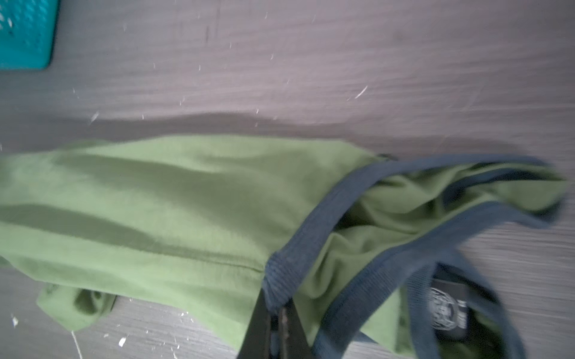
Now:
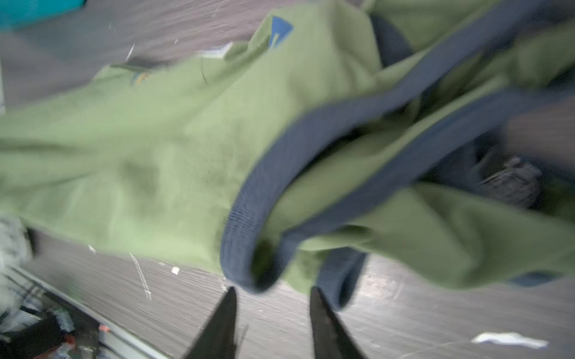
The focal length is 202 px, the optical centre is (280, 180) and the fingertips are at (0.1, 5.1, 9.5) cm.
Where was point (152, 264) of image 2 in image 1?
[93, 337]
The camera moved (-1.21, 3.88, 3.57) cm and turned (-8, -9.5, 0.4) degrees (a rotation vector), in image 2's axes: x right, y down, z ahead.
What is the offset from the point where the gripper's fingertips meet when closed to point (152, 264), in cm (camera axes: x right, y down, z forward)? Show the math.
In image 1: (93, 337)
Lens distortion: small, but non-square pixels can throw off triangulation
Depth by eye ≈ 27.6 cm
Right of the camera ≈ -17.6 cm
Down from the camera ≈ 10.8 cm
Offset = (right, down, depth) - fingertips = (-17.6, 10.8, 27.6) - (0.1, 5.1, 9.5) = (-17.7, 5.7, 18.1) cm
Would closing now pinch that exact spot? no
